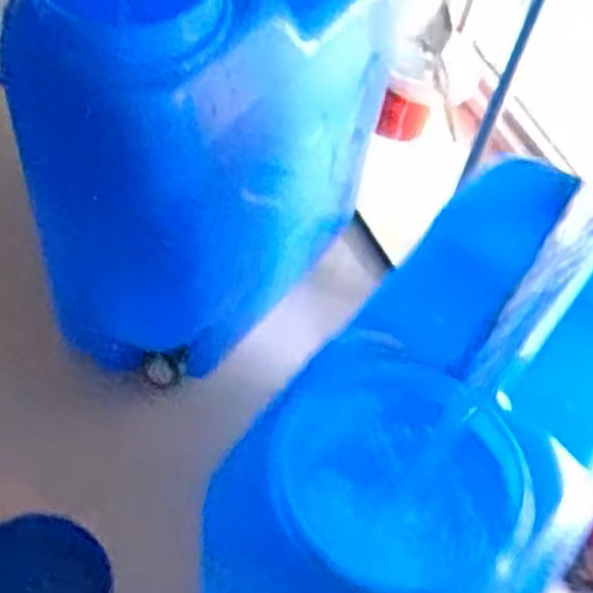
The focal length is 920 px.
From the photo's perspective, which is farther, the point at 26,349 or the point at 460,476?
the point at 26,349

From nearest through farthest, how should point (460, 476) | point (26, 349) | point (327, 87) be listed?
point (460, 476)
point (327, 87)
point (26, 349)

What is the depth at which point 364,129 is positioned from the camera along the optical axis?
0.810 meters

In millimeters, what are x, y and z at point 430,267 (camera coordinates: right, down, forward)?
(79, -16, 558)

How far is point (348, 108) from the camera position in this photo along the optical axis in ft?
2.460

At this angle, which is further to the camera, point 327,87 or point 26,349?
point 26,349

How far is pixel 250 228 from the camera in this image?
27.05 inches

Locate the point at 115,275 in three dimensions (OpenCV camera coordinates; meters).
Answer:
(-0.147, -0.017, 0.741)

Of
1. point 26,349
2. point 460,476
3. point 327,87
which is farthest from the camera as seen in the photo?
point 26,349

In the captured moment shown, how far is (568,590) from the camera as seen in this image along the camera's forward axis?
801 millimetres

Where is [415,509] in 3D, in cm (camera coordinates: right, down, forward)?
(7.2, 12.8, 54.9)

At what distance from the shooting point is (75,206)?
71.7 cm

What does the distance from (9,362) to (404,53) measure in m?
0.510

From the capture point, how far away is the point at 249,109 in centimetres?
61.9

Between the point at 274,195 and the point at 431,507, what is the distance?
27.4 cm

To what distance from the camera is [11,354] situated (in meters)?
0.866

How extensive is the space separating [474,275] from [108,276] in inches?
12.81

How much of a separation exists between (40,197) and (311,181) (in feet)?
0.709

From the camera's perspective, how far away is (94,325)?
2.554 ft

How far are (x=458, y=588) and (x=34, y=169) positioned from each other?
0.442 meters

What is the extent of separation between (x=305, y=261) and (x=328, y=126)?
0.438 feet

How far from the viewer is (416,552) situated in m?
0.547
